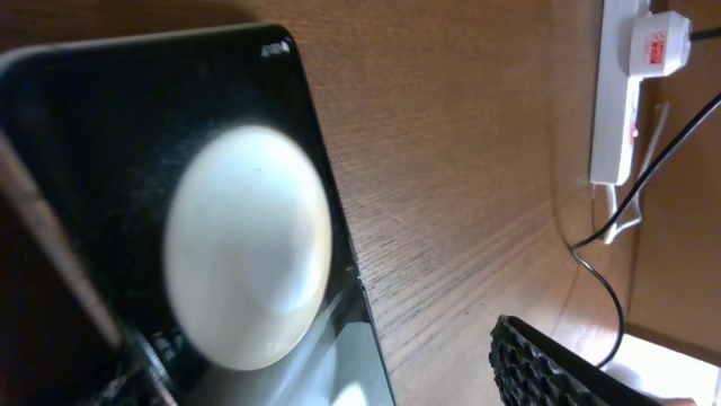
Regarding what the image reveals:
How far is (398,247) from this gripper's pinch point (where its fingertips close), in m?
0.064

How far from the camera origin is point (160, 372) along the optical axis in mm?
72

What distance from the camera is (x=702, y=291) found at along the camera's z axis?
631 millimetres

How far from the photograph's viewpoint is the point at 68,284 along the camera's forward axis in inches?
2.92

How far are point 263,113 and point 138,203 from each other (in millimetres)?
35

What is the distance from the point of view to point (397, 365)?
0.166 m

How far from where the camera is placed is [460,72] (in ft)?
0.568

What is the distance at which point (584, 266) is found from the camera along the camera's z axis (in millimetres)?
395

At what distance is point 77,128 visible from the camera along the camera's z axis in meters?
0.064

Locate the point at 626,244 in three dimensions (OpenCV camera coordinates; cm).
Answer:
(42.6, 6.5, 58.1)

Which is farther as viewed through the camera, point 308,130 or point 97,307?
point 308,130

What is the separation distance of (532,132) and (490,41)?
81mm

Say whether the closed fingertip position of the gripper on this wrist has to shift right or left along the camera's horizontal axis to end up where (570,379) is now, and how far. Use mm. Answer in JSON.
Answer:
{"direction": "right", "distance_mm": 41}

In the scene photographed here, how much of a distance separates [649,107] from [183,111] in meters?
0.667

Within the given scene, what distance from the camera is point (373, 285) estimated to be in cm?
14.7

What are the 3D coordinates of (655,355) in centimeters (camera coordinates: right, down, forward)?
(55.4, 28.7, 68.3)

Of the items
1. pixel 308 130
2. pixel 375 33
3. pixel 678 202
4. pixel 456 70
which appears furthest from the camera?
pixel 678 202

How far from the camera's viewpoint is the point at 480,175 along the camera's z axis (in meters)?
0.200

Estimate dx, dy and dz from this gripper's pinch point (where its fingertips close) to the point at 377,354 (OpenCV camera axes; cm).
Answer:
(0.7, 2.4, 4.5)

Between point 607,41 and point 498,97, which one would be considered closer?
point 498,97

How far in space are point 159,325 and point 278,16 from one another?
0.280ft

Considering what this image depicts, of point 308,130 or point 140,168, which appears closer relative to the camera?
point 140,168

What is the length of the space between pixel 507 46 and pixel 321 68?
13.7 centimetres

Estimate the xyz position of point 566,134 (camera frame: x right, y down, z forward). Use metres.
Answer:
(0.165, -0.056, 0.294)

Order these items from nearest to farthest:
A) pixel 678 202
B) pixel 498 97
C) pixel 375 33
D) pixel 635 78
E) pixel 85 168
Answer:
1. pixel 85 168
2. pixel 375 33
3. pixel 498 97
4. pixel 635 78
5. pixel 678 202

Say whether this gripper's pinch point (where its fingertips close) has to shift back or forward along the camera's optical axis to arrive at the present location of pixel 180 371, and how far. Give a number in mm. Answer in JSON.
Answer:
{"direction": "back", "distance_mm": 17}

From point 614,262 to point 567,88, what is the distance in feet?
1.183
